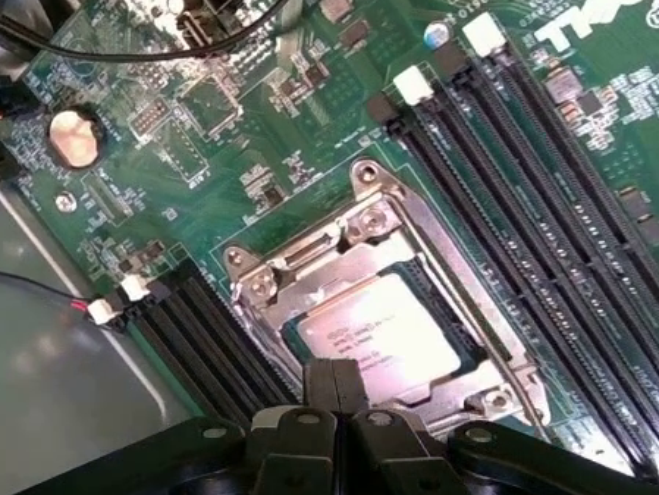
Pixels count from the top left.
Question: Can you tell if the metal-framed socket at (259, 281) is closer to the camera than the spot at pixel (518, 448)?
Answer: no

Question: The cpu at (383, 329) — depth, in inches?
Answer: 7.3 inches

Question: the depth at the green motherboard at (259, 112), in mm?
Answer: 177 millimeters

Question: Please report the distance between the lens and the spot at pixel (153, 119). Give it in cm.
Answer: 18.8 centimeters

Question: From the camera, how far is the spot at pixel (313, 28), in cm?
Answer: 16.3 centimeters

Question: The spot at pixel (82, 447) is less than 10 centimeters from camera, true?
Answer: no

